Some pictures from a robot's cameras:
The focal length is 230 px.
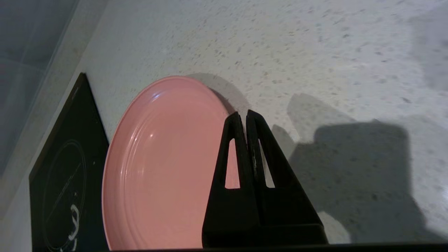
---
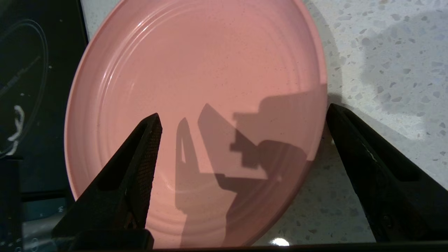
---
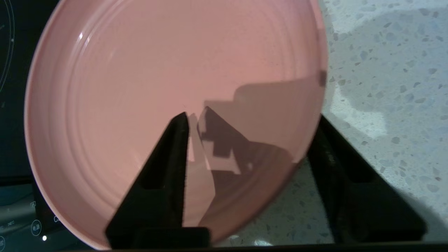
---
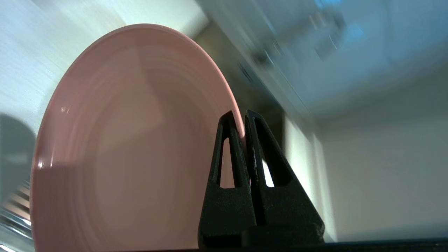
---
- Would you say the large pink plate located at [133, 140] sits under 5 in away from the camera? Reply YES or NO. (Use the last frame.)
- NO
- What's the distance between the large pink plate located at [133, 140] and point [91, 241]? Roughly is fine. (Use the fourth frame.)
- 4 in
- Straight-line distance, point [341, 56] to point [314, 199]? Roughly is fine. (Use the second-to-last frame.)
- 3 in
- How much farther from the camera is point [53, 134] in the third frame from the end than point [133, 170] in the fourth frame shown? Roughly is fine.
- 3 in
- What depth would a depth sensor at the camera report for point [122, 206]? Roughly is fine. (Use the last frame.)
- 7 in
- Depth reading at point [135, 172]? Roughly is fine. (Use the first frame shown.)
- 11 in
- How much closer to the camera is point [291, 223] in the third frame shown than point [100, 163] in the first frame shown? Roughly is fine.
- 9 in
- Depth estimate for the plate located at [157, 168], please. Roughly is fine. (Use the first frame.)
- 10 in
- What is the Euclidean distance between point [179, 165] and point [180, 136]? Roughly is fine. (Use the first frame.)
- 1 in
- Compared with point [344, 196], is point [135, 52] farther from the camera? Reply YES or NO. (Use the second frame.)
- YES
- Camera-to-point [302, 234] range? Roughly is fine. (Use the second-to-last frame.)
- 5 in
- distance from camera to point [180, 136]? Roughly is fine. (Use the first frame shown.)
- 9 in
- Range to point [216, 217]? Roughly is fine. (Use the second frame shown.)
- 5 in
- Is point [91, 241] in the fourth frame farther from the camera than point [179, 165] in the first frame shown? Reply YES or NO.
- NO
